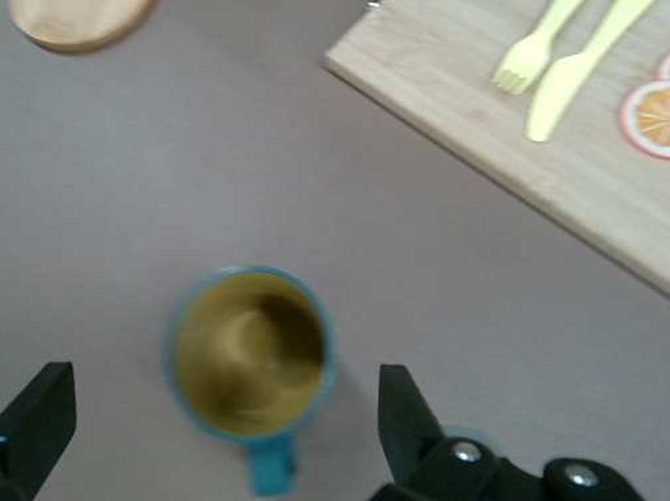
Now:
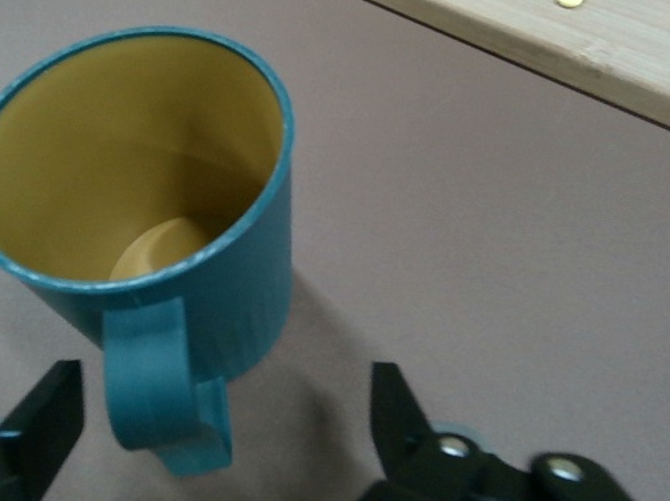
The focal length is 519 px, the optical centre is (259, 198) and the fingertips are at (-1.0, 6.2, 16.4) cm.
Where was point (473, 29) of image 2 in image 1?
[464, 154]
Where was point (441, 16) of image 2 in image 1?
[442, 138]
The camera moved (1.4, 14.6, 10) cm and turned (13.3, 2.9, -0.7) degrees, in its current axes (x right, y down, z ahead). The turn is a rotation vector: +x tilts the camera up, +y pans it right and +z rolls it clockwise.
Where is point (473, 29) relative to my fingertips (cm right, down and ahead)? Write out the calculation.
Same point in image 1: (464, 154)
Lens distortion: small
With the camera's turn undone = (464, 154) rotated by (-13.3, -2.9, 0.7) degrees = (435, 277)
Shift in y = 277 − 29 = 248 px
Pixels from centre = 277 − 198 = 79 px
Depth = (focal length × move down − pixels from centre × move ahead) / shift = (519 × 14.6 − 79 × 10) / 248 = (7577.4 − 790) / 248 = 6787.4 / 248 = 27.4 cm
Right of the camera = (x − centre x) × depth / focal length = (473 − 259) × 27.4 / 519 = 11.3 cm
Down from the camera = (y − centre y) × depth / focal length = (29 − 198) × 27.4 / 519 = -8.9 cm
Offset = (right, down, depth) − fingertips = (11.3, -8.9, 27.4) − (-1.0, 6.2, 16.4) = (12.3, -15.1, 11.0) cm
Between the fingers? no
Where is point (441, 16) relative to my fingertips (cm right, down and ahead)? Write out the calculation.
Same point in image 1: (442, 138)
Lens distortion: small
With the camera's turn undone = (442, 138) rotated by (-13.3, -2.9, 0.7) degrees = (413, 261)
Shift in y = 261 − 16 = 245 px
Pixels from centre = 261 − 198 = 63 px
Depth = (focal length × move down − pixels from centre × move ahead) / shift = (519 × 14.6 − 63 × 10) / 245 = (7577.4 − 630) / 245 = 6947.4 / 245 = 28.4 cm
Right of the camera = (x − centre x) × depth / focal length = (441 − 259) × 28.4 / 519 = 10.0 cm
Down from the camera = (y − centre y) × depth / focal length = (16 − 198) × 28.4 / 519 = -10.0 cm
Offset = (right, down, depth) − fingertips = (10.0, -10.0, 28.4) − (-1.0, 6.2, 16.4) = (11.0, -16.2, 12.0) cm
Between the fingers? no
